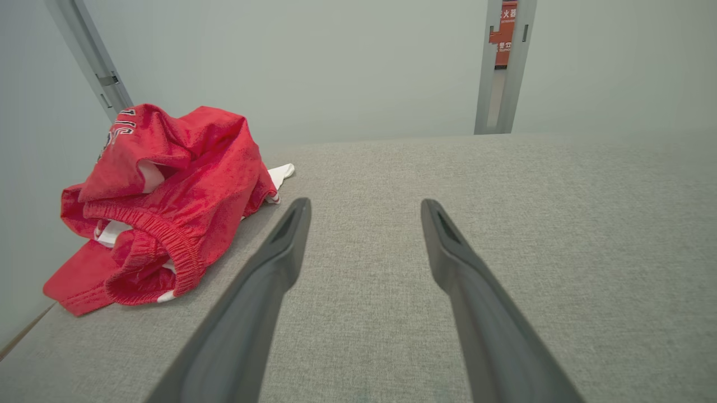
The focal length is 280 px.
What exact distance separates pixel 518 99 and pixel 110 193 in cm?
78.5

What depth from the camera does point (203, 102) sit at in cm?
73.8

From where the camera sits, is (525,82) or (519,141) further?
(525,82)

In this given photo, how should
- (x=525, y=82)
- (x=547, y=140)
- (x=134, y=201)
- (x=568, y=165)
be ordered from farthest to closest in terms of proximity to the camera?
(x=525, y=82) → (x=547, y=140) → (x=568, y=165) → (x=134, y=201)

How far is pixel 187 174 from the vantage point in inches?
10.07

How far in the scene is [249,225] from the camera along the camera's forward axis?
298mm

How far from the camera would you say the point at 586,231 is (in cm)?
23.1

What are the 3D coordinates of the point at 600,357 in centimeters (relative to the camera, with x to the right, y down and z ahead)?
(14.8, 10.1, 15.7)

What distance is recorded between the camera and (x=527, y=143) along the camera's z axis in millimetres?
389

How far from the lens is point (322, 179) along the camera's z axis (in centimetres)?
35.7

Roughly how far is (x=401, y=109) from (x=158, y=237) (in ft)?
2.013

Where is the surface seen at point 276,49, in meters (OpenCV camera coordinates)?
(-0.197, -0.346, 0.654)

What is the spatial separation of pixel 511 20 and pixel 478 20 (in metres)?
0.071

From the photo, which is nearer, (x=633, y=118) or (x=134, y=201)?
(x=134, y=201)

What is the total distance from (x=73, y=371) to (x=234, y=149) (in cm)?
21.7

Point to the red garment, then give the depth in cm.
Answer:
(162, 202), 24.2 cm

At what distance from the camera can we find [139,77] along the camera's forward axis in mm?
714

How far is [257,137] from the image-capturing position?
0.782 meters
